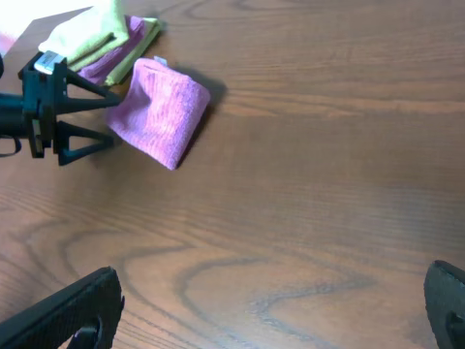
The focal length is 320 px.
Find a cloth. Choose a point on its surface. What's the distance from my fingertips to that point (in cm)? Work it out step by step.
Where the fingertips would meet: pixel (264, 288), depth ≈ 9.5 cm
Cloth: pixel (155, 117), depth ≈ 42.4 cm
Ahead = object depth - fingertip depth = 42.4 - 9.5 = 32.9 cm
Right of the fingertips ≈ -14.8 cm
Down from the fingertips ≈ -11.0 cm
Total distance = sqrt(ahead^2 + right^2 + down^2) = sqrt(32.9^2 + (-14.8)^2 + (-11.0)^2) = 37.7 cm
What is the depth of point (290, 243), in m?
0.317
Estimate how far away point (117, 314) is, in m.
0.096
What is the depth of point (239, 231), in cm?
34.3
